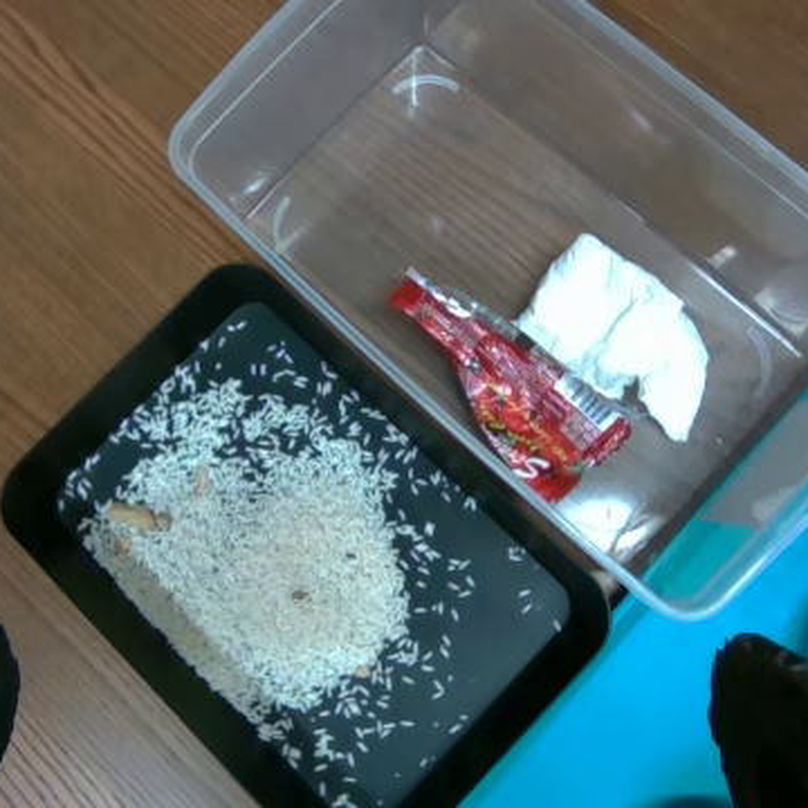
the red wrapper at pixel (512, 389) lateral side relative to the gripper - right
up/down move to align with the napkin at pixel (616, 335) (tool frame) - 6 cm down
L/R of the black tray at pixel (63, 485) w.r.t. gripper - left
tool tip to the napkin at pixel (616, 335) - 31 cm
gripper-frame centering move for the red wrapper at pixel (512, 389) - 7 cm right, 8 cm down
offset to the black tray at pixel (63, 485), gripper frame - 17 cm left, 15 cm down, 28 cm forward
